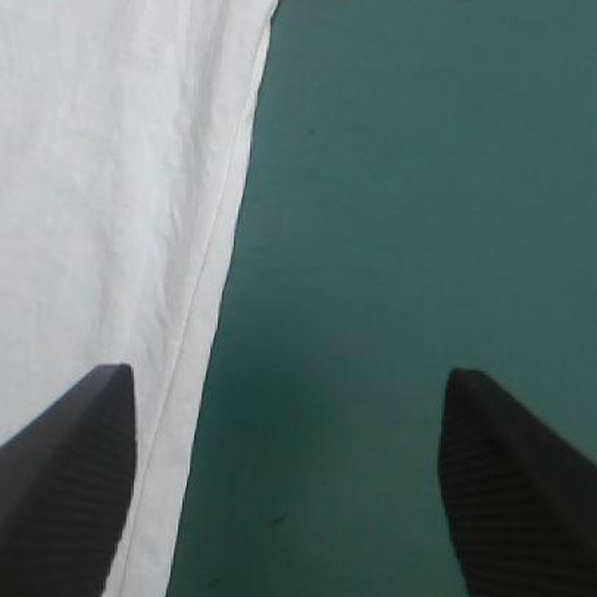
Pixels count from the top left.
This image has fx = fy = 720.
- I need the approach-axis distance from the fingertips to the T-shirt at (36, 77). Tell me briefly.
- I'd say 19.5 centimeters.
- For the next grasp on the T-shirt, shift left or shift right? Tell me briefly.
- Hmm, left.
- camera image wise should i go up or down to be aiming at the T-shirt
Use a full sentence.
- It has to go up to point at the T-shirt.
